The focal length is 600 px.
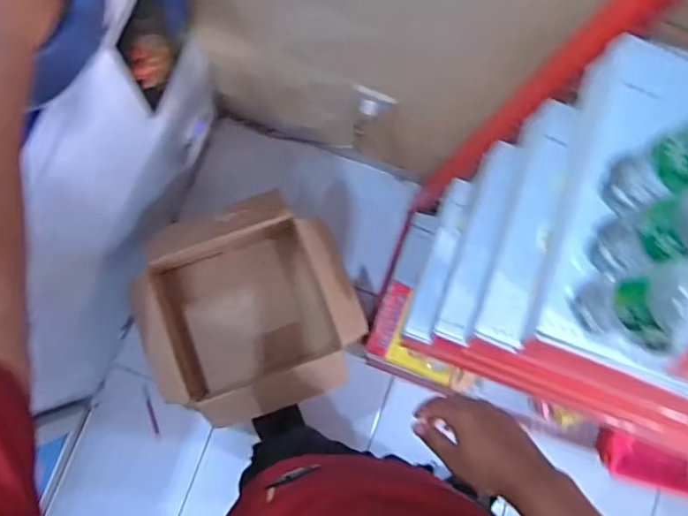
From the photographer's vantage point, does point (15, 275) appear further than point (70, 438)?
No

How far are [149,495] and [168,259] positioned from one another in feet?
2.199

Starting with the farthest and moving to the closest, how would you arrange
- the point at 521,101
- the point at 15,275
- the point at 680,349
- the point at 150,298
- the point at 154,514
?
the point at 154,514 → the point at 150,298 → the point at 521,101 → the point at 15,275 → the point at 680,349

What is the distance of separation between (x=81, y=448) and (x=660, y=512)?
4.852ft

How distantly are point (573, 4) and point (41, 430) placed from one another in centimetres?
120.3

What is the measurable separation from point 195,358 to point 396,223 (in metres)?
0.688

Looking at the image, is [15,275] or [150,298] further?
[150,298]

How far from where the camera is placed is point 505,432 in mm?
600

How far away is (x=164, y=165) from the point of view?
4.313ft

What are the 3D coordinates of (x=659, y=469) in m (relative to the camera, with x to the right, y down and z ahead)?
(0.824, 0.553, 1.573)

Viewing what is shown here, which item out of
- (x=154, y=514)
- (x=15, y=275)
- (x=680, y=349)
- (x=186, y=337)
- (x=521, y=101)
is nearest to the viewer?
(x=680, y=349)

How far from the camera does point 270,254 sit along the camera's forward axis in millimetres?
1252

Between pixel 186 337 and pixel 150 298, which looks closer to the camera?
pixel 150 298

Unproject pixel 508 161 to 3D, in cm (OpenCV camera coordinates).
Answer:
(25.1, -14.8, 91.9)

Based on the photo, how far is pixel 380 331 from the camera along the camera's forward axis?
137.9cm

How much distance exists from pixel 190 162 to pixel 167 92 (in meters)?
0.383

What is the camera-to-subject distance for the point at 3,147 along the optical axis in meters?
0.464

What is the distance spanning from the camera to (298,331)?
1.235 meters

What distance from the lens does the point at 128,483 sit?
145.5cm

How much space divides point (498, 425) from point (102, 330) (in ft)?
3.313

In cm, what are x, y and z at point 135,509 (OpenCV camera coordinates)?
(-50.5, 60.9, 145.6)

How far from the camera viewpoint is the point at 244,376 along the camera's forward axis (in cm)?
125.3

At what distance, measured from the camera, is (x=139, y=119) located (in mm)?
1045
